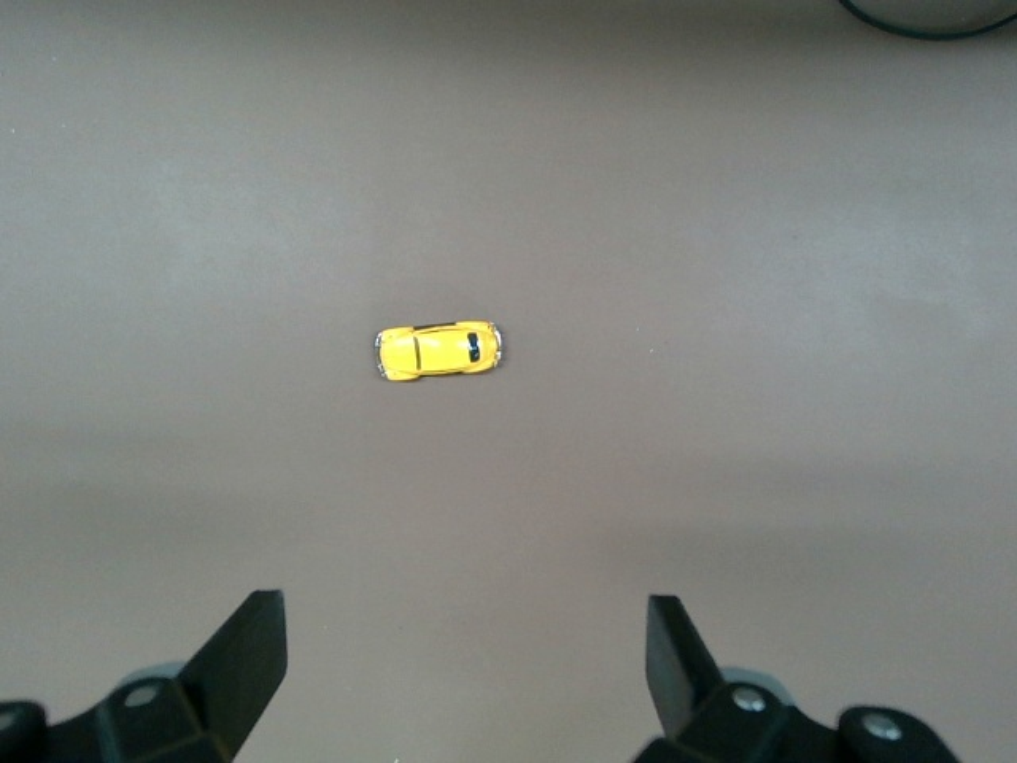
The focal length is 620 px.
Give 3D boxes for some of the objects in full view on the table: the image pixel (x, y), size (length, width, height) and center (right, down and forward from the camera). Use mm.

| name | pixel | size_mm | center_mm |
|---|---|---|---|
| yellow toy car | [407, 353] | [109, 46, 31] | [-62, -28, 552] |

